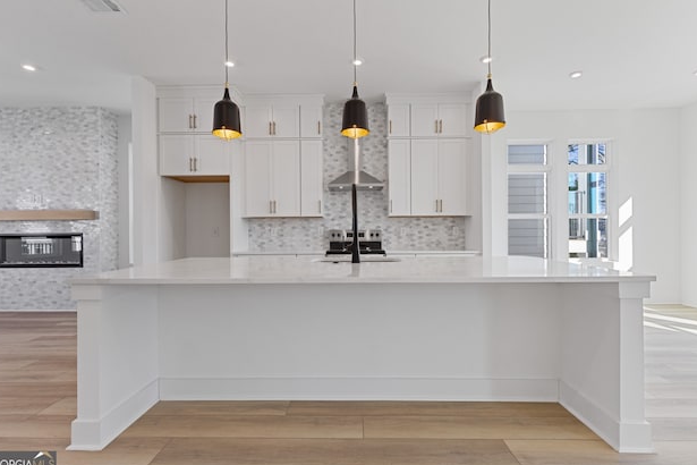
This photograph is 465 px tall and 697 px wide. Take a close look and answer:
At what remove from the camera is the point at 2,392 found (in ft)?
9.13

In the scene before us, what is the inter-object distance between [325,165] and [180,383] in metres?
3.52

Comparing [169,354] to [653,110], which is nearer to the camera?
[169,354]

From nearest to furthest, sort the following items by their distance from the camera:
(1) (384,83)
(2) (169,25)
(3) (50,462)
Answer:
(3) (50,462), (2) (169,25), (1) (384,83)

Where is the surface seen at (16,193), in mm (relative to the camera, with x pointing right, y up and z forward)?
(-4292, 505, 5703)

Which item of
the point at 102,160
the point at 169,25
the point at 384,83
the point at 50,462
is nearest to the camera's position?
the point at 50,462

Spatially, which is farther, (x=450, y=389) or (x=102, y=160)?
(x=102, y=160)

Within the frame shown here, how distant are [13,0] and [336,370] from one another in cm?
333

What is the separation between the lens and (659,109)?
19.4 ft

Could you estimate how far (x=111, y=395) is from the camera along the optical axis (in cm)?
214

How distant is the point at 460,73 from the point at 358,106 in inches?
87.2

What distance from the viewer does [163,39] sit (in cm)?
365

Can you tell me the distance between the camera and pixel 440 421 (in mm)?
2307

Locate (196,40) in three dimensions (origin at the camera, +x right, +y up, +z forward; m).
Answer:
(-1.26, 1.60, 3.68)

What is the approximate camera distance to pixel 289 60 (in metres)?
4.16

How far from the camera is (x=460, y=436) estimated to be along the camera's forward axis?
2.15 m

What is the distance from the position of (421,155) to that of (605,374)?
136 inches

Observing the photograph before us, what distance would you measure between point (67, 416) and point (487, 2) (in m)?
3.69

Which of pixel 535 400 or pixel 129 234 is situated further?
pixel 129 234

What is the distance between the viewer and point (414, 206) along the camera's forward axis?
17.1ft

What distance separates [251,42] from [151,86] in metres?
1.63

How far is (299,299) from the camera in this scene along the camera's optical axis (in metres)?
2.57

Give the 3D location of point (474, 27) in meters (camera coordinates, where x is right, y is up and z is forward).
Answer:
(0.99, 1.61, 3.49)
